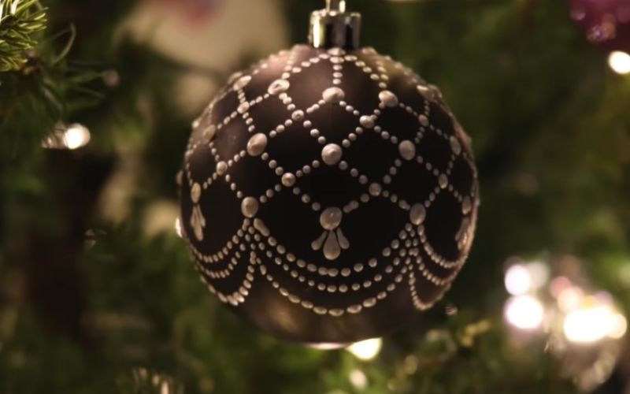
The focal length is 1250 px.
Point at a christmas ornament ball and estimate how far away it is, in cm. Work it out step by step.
Location: (329, 194)
Edges: (253, 66), (402, 324)
Apparent size = sqrt((402 - 253)**2 + (324 - 66)**2) = 298 px
Actual size ~ 8.0 cm
Depth = focal length * actual size / apparent size = 1250 * 8.0 / 298 = 33.6 cm
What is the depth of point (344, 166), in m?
0.328
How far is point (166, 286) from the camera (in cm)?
44.1
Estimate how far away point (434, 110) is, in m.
0.346
